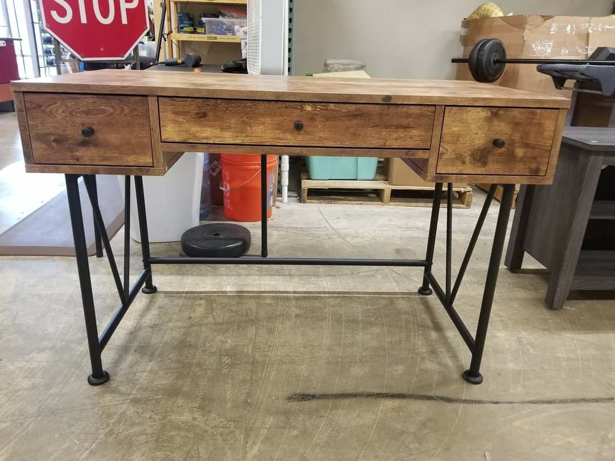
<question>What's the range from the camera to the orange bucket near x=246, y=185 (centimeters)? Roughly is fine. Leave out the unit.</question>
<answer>313</answer>
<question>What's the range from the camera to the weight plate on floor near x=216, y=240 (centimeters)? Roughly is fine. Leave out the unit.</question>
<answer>278</answer>
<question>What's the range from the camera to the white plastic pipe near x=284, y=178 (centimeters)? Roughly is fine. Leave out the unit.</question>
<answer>342</answer>
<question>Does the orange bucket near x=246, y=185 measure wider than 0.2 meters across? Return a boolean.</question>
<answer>true</answer>
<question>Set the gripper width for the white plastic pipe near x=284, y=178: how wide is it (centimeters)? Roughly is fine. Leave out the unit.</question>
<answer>4</answer>
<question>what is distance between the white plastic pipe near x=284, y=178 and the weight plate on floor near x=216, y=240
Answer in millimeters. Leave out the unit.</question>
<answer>773</answer>
